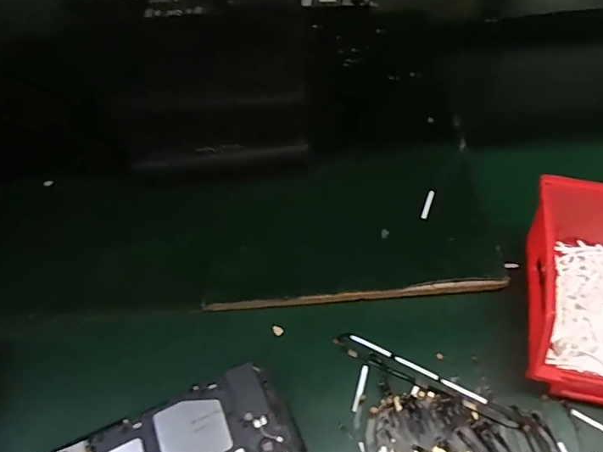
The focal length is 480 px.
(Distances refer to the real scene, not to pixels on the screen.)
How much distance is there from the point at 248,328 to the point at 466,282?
0.171 metres

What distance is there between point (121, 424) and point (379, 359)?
0.581 ft

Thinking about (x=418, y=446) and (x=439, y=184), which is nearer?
(x=418, y=446)

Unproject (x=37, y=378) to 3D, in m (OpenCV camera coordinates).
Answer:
(-0.190, 0.110, 0.366)

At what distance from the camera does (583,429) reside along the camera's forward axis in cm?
30.8

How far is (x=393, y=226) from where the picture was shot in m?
0.401

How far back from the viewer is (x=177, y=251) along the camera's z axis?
16.47 inches

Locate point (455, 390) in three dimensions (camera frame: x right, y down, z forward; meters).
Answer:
(0.108, 0.115, 0.330)

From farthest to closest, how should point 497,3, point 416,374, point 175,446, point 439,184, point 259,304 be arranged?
point 497,3, point 439,184, point 259,304, point 416,374, point 175,446

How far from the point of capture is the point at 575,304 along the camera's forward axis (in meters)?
0.346

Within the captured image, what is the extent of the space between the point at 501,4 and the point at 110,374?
3.028 ft

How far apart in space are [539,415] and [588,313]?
8.5 cm

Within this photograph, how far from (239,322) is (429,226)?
174mm

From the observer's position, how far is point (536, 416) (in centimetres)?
31.4

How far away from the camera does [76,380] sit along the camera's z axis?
0.362m

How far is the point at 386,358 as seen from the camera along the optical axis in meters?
0.349

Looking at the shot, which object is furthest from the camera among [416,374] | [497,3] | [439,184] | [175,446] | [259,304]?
[497,3]

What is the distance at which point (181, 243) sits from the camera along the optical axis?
421 millimetres

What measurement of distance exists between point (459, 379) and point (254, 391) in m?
0.143

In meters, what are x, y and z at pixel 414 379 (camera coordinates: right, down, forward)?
(0.080, 0.109, 0.338)

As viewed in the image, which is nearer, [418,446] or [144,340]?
[418,446]

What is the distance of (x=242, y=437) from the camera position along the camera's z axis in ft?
1.016
